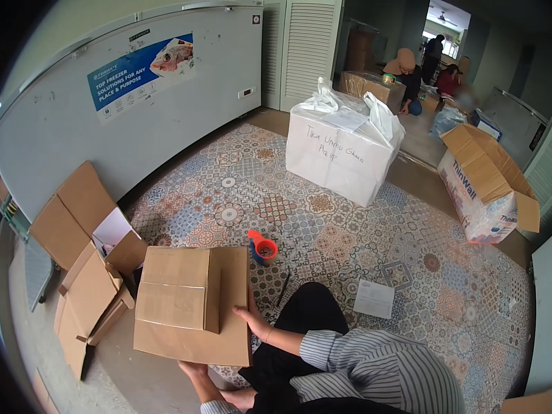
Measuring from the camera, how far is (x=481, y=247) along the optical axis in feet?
2.494

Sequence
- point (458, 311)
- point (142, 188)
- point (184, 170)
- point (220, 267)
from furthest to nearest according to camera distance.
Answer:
point (184, 170), point (142, 188), point (458, 311), point (220, 267)

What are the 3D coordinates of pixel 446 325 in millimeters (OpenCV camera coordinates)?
(680, 489, 552)

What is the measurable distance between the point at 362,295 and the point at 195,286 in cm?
58.7

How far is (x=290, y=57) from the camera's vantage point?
1.257m

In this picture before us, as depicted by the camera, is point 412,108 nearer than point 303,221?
No

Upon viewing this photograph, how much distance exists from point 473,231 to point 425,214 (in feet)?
1.033

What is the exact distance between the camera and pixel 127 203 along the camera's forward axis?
3.155 feet

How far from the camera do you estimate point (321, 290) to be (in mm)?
607

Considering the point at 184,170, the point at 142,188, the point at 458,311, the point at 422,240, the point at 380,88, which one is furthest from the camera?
the point at 380,88

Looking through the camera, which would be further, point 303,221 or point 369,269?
point 303,221

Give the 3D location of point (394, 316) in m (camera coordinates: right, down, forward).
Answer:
(0.428, 0.405, 0.615)

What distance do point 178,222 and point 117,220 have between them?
0.986 feet

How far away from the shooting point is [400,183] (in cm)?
110.0

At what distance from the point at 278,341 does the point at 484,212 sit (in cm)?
110.0

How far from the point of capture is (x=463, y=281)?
66.5 cm

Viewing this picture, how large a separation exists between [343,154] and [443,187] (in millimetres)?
829

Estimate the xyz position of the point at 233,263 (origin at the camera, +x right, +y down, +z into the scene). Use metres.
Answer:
(-0.110, 0.141, 0.522)

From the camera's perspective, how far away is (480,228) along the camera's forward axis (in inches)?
27.61

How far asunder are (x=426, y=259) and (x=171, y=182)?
1369 mm

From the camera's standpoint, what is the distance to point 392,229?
876 millimetres

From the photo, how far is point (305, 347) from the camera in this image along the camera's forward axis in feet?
1.233

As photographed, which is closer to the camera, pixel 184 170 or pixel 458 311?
pixel 458 311
